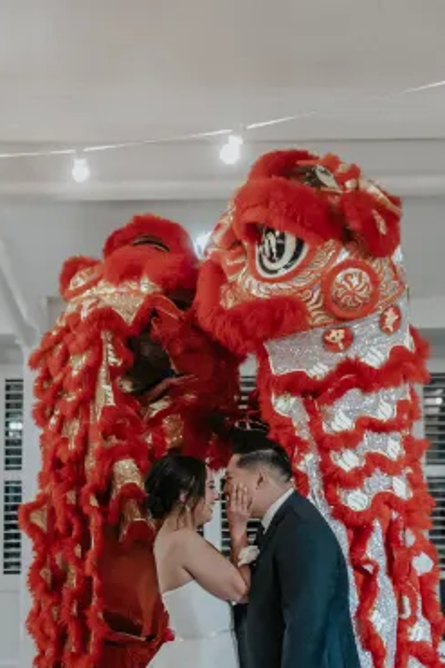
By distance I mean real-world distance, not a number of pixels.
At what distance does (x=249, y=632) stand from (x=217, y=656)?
10cm

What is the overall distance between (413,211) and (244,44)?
6.76 feet

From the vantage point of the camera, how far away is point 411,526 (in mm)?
3281

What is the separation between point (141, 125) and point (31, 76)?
1.71 ft

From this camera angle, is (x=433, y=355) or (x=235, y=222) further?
(x=433, y=355)

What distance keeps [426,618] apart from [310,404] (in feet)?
2.39

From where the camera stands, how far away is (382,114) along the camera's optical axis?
15.7ft

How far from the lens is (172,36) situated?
184 inches

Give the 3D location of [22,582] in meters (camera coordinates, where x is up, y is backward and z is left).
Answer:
(-1.78, -7.77, 1.43)

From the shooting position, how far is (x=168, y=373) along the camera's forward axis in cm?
361

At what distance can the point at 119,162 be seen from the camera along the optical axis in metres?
5.14

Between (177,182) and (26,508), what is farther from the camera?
(177,182)

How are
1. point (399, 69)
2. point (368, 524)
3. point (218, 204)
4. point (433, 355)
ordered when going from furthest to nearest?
point (433, 355) > point (218, 204) > point (399, 69) > point (368, 524)

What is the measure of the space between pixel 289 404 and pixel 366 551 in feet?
1.62

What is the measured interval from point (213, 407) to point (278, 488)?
0.86 meters

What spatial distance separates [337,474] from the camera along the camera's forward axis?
3.22 metres

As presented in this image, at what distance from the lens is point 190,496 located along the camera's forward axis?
297 cm

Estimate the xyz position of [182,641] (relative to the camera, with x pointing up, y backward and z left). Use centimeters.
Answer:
(-80, -284, 10)

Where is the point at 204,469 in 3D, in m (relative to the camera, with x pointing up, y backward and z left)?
(-0.37, -3.03, 0.05)

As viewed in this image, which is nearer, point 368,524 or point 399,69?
point 368,524

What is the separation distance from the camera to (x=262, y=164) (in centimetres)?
342

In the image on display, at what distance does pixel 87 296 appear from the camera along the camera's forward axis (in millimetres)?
3655

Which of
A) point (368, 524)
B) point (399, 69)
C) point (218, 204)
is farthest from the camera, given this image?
point (218, 204)
